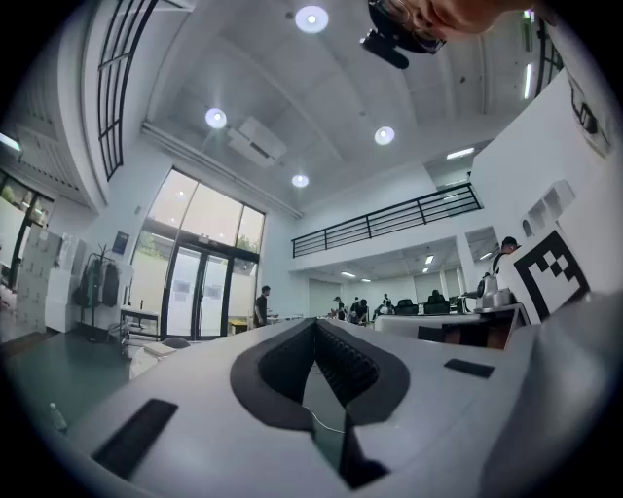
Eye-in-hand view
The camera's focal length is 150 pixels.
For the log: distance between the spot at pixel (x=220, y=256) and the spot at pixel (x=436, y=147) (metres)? 7.854 metres
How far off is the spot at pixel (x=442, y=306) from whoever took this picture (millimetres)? 2419 millimetres
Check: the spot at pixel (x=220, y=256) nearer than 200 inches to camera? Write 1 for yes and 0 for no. 1
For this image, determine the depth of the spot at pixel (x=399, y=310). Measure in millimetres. 2917 millimetres
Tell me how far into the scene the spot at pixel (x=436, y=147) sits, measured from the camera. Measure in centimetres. 344.2 centimetres
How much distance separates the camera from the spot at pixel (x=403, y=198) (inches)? 160.6 inches
